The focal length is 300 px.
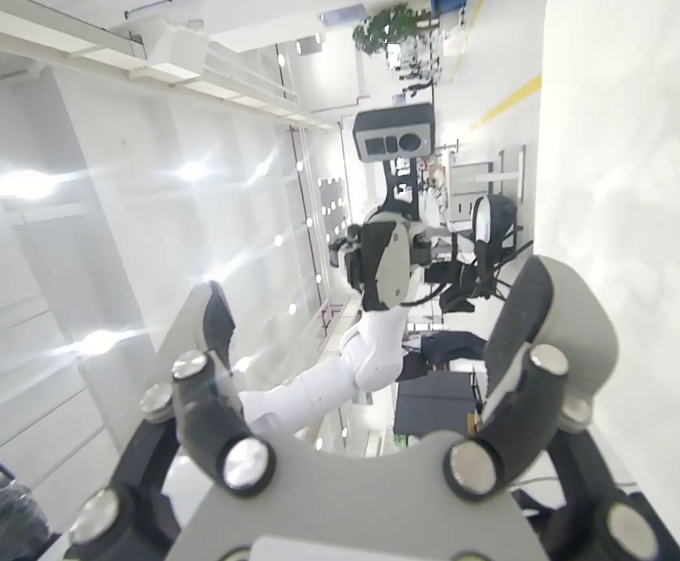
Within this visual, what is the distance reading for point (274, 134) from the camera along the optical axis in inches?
251.41

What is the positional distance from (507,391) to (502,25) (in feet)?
12.527

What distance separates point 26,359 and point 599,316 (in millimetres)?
5126

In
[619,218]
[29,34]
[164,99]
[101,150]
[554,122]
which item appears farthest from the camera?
[164,99]

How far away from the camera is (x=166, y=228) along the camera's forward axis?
451.8cm

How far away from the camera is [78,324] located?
12.963 ft

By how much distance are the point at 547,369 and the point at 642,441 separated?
337 mm

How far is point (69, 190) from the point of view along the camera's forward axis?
377.7 centimetres

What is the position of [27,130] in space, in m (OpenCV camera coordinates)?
(-3.444, -1.689, 3.424)

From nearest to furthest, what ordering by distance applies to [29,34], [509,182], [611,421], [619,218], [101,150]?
[619,218] < [611,421] < [509,182] < [29,34] < [101,150]

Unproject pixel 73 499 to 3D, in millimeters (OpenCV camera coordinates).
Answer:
(-3120, 2544, 4019)

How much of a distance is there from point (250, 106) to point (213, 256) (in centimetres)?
313.6

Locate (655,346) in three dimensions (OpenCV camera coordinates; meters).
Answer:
(0.278, 0.056, 0.247)

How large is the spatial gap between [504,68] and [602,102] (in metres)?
3.206

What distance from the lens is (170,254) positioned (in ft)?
14.949

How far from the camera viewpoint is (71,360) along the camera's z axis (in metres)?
3.992

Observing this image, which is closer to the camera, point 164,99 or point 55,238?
point 55,238

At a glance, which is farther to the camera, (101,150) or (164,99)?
(164,99)

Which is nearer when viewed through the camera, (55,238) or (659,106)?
(659,106)

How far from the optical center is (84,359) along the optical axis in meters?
4.021

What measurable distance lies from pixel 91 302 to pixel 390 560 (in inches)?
198.43

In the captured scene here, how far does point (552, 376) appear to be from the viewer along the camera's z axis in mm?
67

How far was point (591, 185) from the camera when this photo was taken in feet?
1.053
